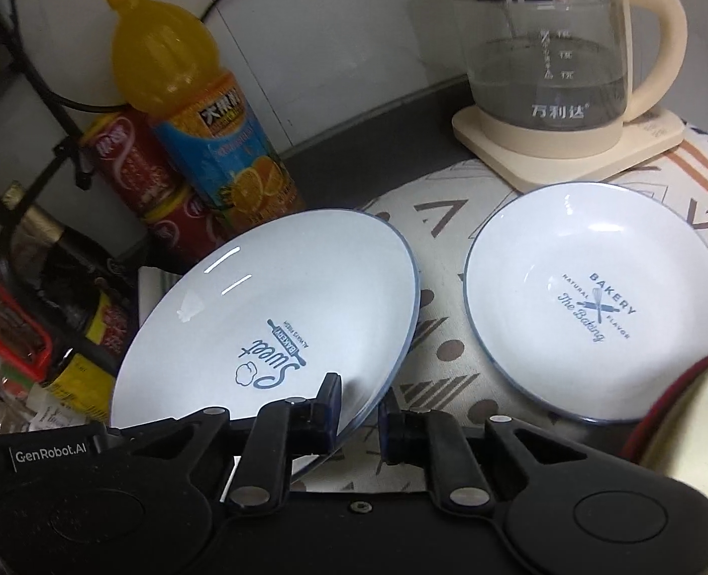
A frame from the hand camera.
Depth to the point at (643, 369), please. [m] Number only.
Answer:
0.168
What distance is the point at (653, 263) from the camera at in m? Number only.
Answer:
0.196
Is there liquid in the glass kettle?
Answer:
Yes, there is.
What distance separates the orange juice bottle near (198, 123) from the camera in m? Number only.
Answer:
0.244
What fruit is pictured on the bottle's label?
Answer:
Oranges
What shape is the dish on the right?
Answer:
Round
